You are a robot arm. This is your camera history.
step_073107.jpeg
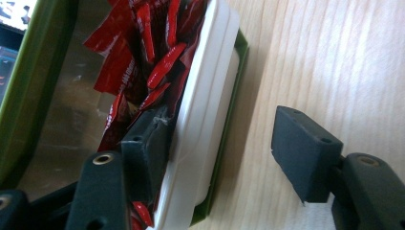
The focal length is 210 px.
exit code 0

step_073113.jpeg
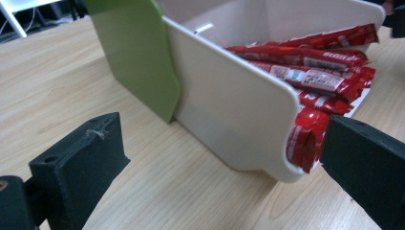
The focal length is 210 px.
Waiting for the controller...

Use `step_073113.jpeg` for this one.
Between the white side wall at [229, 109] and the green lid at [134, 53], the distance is 11 cm.
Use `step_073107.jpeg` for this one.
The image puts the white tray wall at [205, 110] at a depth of 10 cm.
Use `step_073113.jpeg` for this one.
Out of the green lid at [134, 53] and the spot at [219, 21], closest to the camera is the green lid at [134, 53].
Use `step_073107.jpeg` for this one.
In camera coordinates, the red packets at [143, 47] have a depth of 9 cm.
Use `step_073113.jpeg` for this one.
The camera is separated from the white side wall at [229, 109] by 14 cm.
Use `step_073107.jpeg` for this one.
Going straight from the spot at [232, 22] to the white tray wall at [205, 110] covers 5 cm.
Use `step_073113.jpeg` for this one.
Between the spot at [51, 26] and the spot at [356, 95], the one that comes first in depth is the spot at [356, 95].
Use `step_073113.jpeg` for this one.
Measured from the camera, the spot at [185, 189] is 18 cm away.
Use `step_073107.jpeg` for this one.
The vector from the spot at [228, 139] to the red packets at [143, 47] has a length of 10 cm.
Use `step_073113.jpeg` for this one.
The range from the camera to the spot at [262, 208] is 17 cm.
